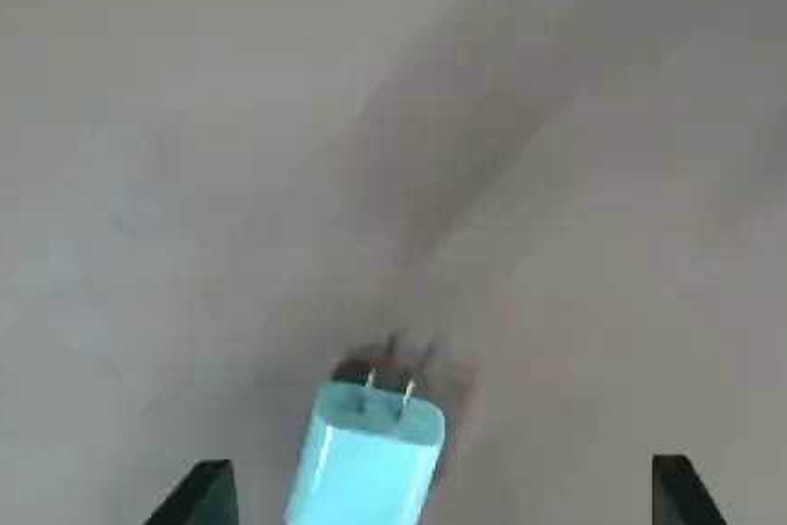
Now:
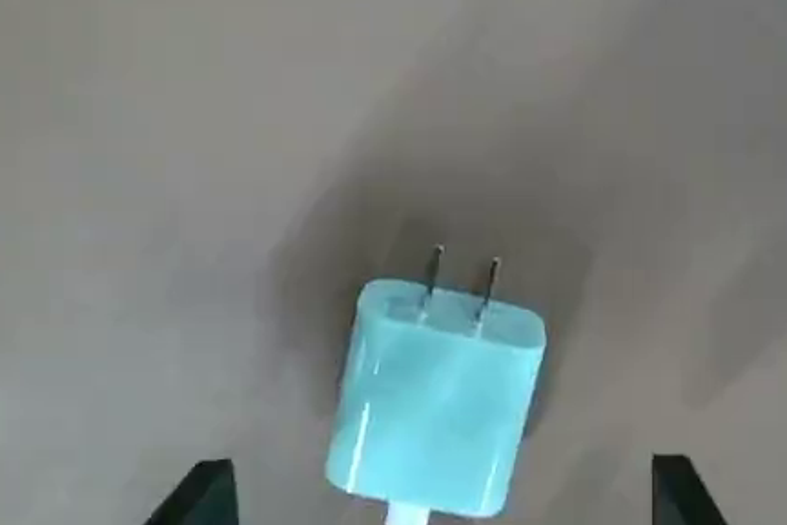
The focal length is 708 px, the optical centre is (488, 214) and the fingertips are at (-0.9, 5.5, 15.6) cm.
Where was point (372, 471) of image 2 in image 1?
[318, 520]
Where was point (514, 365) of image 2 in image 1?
[419, 456]
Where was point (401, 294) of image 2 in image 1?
[344, 399]
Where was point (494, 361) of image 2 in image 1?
[405, 454]
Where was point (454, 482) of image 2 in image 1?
out of view
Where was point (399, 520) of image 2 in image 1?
out of view
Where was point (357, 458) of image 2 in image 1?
[310, 514]
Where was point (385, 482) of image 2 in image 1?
out of view
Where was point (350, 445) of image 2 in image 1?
[305, 498]
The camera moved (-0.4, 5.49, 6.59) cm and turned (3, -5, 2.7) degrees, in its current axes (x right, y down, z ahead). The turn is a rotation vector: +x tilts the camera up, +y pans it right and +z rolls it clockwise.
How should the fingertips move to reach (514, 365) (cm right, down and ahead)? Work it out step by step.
Same point in image 1: (419, 456)
Lens distortion: small
Without the rotation = (419, 456) rotated by (-3, 5, -2.7) degrees = (493, 499)
Parallax in y = 499 - 365 = 134 px
Pixels from centre = 499 - 214 = 285 px
Depth = (focal length · move down - pixels from centre · move ahead) / parallax = (708 · 5.49 - 285 · 6.59) / 134 = (3886.92 - 1878.15) / 134 = 2008.77 / 134 = 15.0 cm
Right of the camera = (x - centre x) · depth / focal length = (514 - 488) · 15.0 / 708 = 0.6 cm
Down from the camera = (y - centre y) · depth / focal length = (365 - 214) · 15.0 / 708 = 3.2 cm
Offset = (right, down, depth) - fingertips = (0.6, 3.2, 15.0) - (-0.9, 5.5, 15.6) = (1.5, -2.3, -0.6) cm
Between the fingers? no
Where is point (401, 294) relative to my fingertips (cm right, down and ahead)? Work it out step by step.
Same point in image 1: (344, 399)
Lens distortion: small
Without the rotation = (344, 399) rotated by (-3, 5, -2.7) degrees = (415, 442)
Parallax in y = 442 - 294 = 148 px
Pixels from centre = 442 - 214 = 228 px
Depth = (focal length · move down - pixels from centre · move ahead) / parallax = (708 · 5.49 - 228 · 6.59) / 148 = (3886.92 - 1502.52) / 148 = 2384.4 / 148 = 16.1 cm
Right of the camera = (x - centre x) · depth / focal length = (401 - 488) · 16.1 / 708 = -2.0 cm
Down from the camera = (y - centre y) · depth / focal length = (294 - 214) · 16.1 / 708 = 1.8 cm
Offset = (right, down, depth) - fingertips = (-2.0, 1.8, 16.1) - (-0.9, 5.5, 15.6) = (-1.1, -3.7, 0.5) cm
Between the fingers? no
